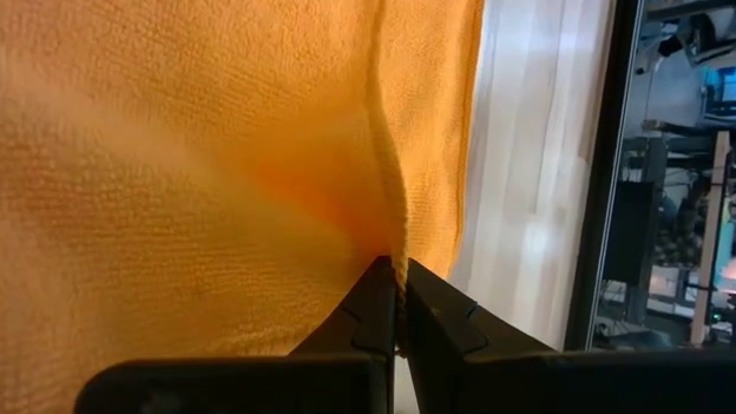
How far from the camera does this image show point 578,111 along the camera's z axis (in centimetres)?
35.3

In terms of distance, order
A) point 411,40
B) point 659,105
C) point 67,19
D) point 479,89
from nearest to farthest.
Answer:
point 67,19, point 411,40, point 479,89, point 659,105

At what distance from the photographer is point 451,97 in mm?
204

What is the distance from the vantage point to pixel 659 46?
3.126 m

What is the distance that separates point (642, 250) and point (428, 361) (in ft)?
8.480

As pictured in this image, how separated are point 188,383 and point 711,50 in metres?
4.133

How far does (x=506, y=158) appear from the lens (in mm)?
261

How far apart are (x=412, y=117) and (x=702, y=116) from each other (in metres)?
3.612

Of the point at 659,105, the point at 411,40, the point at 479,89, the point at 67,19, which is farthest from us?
the point at 659,105

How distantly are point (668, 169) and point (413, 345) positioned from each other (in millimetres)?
3235

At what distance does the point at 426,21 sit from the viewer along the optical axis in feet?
0.606

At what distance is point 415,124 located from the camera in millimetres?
182

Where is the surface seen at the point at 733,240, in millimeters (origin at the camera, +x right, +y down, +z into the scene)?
(2210, 199, 2303)

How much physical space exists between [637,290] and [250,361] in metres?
2.853

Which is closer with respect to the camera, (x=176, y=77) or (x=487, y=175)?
(x=176, y=77)

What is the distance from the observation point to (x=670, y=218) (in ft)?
8.233

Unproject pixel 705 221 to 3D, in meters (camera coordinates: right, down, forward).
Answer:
(2.112, 0.088, 2.376)

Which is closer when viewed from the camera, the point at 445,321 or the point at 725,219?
the point at 445,321

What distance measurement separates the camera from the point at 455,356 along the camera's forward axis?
0.202ft

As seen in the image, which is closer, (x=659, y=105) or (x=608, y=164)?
(x=608, y=164)

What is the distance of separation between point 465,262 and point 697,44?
3.974 meters

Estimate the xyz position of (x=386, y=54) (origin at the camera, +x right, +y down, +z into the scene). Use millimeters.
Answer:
(8, -65, 165)

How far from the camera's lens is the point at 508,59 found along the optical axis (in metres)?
0.250
